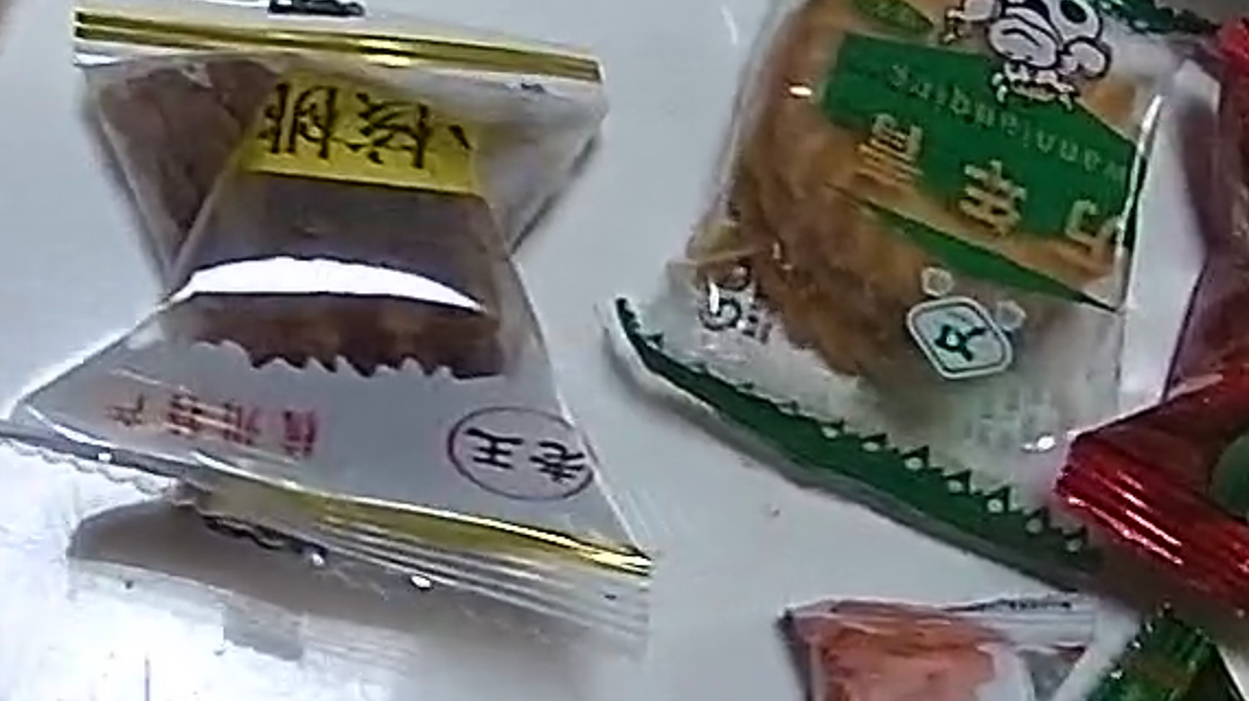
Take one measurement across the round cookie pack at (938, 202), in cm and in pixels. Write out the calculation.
True size ≈ 5.0 cm
Edges: (730, 139), (1130, 262)
Size in the image = √((1130 - 730)² + (262 - 139)²) = 418 px
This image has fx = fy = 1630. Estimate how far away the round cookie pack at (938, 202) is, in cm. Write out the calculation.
Depth = focal length · true size / size in the image = 1630 · 5.0 / 418 = 19.5 cm
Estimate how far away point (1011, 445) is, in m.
0.190
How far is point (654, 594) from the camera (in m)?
0.190
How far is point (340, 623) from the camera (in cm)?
17.8
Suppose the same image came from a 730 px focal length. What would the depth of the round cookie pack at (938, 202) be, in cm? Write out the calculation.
Depth = focal length · true size / size in the image = 730 · 5.0 / 418 = 8.7 cm
